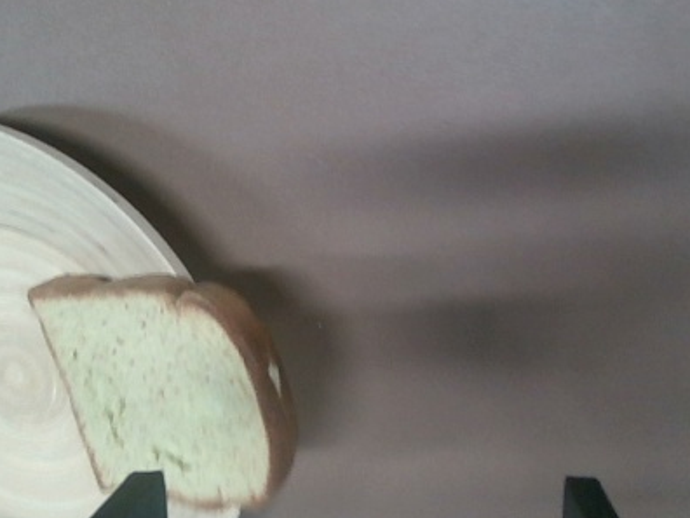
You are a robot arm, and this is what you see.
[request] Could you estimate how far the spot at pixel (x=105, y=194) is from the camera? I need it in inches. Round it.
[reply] About 12 in
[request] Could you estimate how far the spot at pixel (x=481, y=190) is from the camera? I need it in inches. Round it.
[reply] About 12 in
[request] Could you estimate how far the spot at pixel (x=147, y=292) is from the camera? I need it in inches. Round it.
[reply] About 12 in
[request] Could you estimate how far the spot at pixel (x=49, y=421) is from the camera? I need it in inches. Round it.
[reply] About 16 in
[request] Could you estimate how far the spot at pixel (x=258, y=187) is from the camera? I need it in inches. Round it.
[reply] About 13 in
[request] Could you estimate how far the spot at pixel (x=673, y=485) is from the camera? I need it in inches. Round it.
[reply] About 12 in
